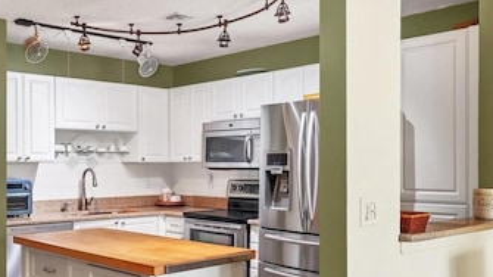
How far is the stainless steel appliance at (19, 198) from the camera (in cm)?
475.4
